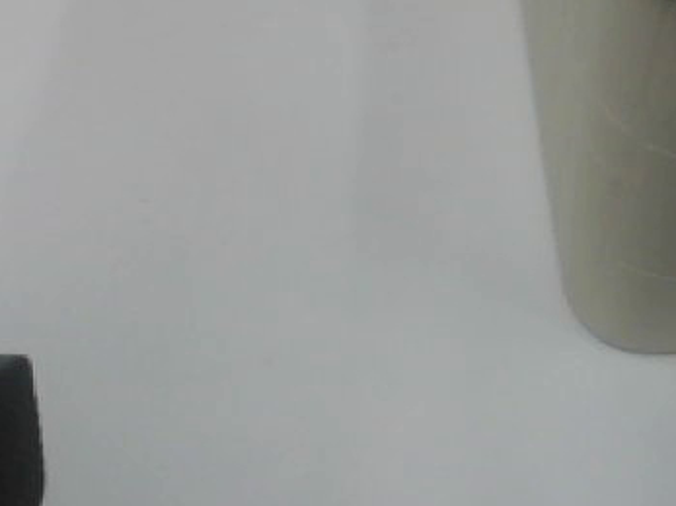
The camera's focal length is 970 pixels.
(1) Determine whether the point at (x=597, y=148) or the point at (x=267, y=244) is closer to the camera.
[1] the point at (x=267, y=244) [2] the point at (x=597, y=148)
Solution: [2] the point at (x=597, y=148)
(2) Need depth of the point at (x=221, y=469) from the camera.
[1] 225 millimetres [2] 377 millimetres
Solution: [2] 377 millimetres
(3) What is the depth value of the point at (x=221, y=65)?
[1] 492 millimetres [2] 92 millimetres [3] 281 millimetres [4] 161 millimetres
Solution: [1] 492 millimetres
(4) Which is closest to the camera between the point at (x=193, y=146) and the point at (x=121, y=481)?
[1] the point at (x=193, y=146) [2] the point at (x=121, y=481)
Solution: [2] the point at (x=121, y=481)
